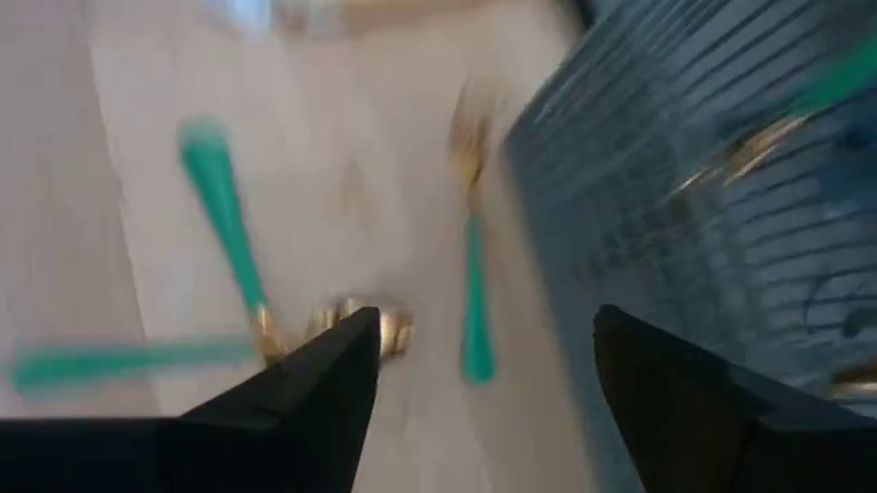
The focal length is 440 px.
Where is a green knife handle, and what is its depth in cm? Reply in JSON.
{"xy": [206, 155], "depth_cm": 22.9}
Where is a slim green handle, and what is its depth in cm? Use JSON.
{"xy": [480, 369], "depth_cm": 24.9}
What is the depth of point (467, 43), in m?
0.305
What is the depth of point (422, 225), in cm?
26.1
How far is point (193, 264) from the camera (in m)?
0.218
